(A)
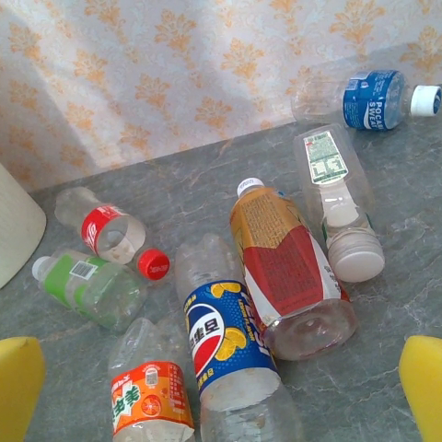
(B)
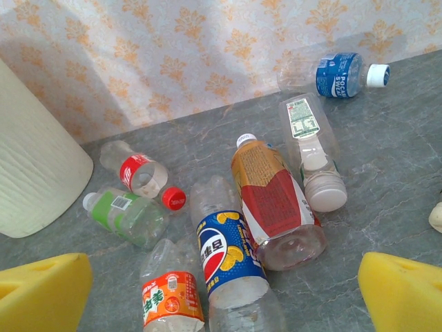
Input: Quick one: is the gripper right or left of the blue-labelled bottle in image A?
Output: Left
